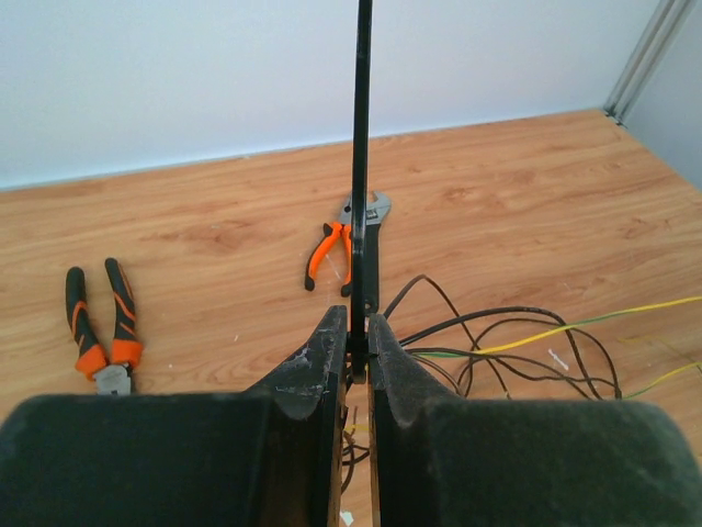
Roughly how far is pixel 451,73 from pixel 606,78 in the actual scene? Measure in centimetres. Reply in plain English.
Going straight from pixel 451,73 to pixel 606,78 covers 32.2 cm.

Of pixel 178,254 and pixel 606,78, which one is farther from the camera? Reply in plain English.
In this photo, of pixel 606,78 and pixel 178,254, the more distant one is pixel 606,78.

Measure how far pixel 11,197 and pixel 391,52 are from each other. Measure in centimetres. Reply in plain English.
Pixel 11,197 and pixel 391,52 sit about 52.7 cm from each other.

